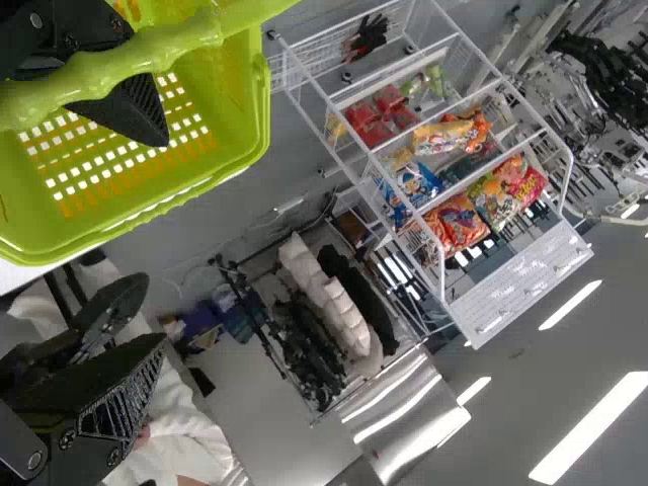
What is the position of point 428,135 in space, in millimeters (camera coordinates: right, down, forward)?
(406, -401, 1529)

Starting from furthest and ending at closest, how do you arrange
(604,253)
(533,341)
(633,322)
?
1. (604,253)
2. (533,341)
3. (633,322)

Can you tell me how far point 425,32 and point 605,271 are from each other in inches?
222.25

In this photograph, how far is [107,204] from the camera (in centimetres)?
38.9

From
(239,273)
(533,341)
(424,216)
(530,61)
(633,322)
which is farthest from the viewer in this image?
(533,341)

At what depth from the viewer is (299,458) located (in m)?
4.337

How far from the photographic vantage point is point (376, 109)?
5.447 feet

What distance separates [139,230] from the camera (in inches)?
93.77

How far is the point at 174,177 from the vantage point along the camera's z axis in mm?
410

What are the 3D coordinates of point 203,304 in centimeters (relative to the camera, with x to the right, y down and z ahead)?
(-122.0, 66.2, 403.6)

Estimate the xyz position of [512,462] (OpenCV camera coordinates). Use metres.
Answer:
(1.647, 1.941, 3.420)

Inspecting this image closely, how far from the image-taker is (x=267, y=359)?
15.012ft

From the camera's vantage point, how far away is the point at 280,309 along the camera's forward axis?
3.077 meters

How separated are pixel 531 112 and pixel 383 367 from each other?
2.590 meters

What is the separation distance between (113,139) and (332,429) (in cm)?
458.6

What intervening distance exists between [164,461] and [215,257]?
5.579 feet

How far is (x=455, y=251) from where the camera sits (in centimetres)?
163.3

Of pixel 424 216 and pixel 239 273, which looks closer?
pixel 424 216

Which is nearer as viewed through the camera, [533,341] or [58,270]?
[58,270]

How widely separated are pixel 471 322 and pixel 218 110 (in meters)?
1.386

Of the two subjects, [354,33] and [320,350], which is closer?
[354,33]

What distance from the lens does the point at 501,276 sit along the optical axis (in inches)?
63.26

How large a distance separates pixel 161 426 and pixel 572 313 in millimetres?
5661
